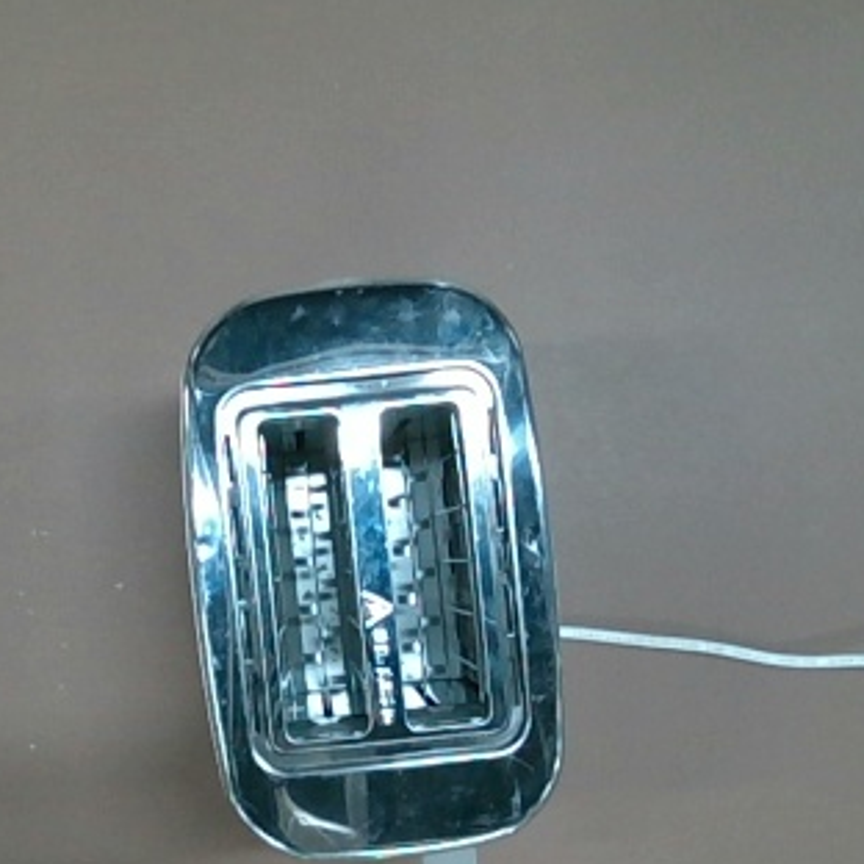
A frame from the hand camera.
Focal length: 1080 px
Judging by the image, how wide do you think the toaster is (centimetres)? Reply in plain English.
It measures about 15.6 centimetres.
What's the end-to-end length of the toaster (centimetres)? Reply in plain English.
I'd put the toaster at 24.5 centimetres.
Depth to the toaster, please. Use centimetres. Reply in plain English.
About 46.1 centimetres.
